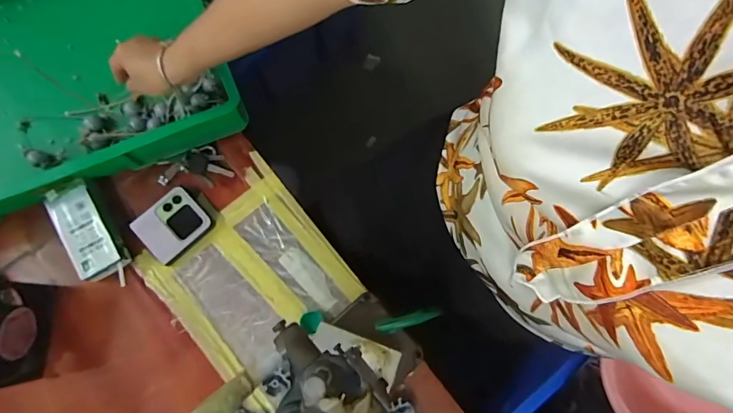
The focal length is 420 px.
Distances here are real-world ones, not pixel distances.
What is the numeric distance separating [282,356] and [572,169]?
0.931ft

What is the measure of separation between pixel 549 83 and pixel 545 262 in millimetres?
133

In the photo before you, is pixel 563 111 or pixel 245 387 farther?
pixel 245 387

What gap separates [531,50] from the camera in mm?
229

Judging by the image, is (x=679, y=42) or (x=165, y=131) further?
(x=165, y=131)

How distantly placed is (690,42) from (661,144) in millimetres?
41

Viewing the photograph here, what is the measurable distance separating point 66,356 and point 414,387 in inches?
18.63

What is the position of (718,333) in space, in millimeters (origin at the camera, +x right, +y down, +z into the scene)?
(168, 60, 200)

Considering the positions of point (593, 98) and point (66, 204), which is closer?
point (593, 98)

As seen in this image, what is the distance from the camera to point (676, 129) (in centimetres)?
18.0

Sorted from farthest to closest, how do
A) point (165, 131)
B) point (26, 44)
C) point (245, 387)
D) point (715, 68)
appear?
point (26, 44) > point (165, 131) > point (245, 387) > point (715, 68)

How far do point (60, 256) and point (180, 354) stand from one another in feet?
0.78

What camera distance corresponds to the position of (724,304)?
195 millimetres

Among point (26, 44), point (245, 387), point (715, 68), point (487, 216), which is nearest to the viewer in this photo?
point (715, 68)

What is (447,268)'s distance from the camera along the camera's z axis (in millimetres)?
703

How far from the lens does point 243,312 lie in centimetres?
58.1

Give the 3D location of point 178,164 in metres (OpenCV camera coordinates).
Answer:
(-0.276, -0.061, 0.616)

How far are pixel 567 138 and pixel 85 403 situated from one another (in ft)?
2.16

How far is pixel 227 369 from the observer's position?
56.0 centimetres

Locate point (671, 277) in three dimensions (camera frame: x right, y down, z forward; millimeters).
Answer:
(147, 34, 203)

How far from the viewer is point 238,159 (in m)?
0.63

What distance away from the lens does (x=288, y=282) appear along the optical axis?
1.942ft

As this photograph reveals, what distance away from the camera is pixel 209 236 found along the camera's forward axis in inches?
23.63
